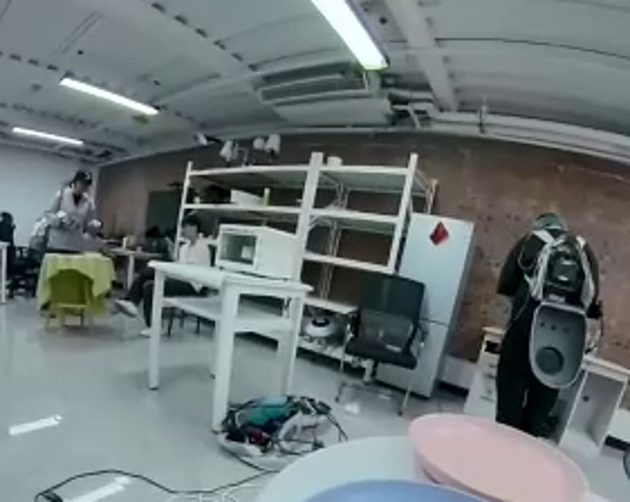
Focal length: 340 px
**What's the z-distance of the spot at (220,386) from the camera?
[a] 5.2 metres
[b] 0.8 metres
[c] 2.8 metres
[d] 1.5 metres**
[d]

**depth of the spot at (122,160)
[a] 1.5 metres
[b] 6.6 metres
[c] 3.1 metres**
[b]

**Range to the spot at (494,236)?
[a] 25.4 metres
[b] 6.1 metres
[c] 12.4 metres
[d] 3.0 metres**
[d]

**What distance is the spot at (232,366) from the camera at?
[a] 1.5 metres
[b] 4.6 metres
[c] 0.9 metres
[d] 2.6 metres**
[d]

